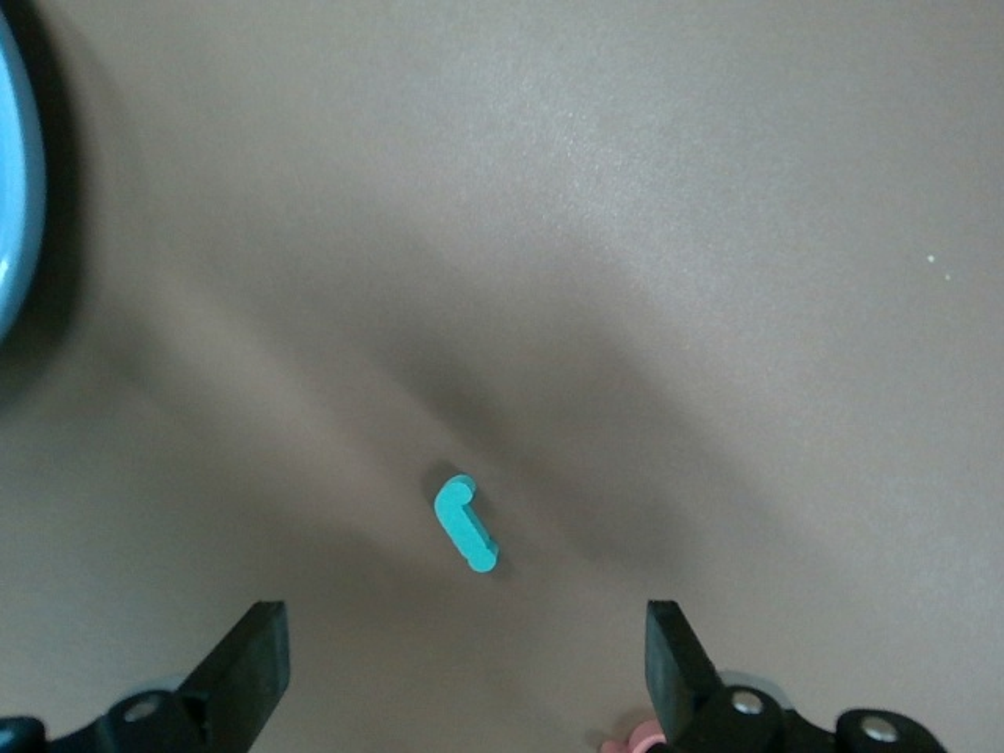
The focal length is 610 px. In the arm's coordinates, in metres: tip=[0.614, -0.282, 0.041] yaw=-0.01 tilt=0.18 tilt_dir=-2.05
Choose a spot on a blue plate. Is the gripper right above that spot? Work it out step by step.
Blue plate: pixel (22, 259)
Going straight down, the gripper lands at: (485, 540)
Gap right in the image ≈ -0.136 m
Gap up in the image ≈ 0.095 m
Image right, in the arm's axes = (cos(yaw), sin(yaw)) = (cos(-0.01), sin(-0.01)) = (1.000, -0.010)
Image up, in the arm's axes = (-sin(yaw), cos(yaw)) = (0.010, 1.000)
Move = gap right × image right + gap up × image up = -0.136 × (1.000, -0.010) + 0.095 × (0.010, 1.000) = (-0.135, 0.096) m
Goal = tip + move = (0.614, -0.282) + (-0.135, 0.096) = (0.479, -0.186) m
Distance to move = √((-0.135)² + 0.096²) = 0.166 m
Lined up (within 0.02 m)? 0.166 ≥ 0.02, so no
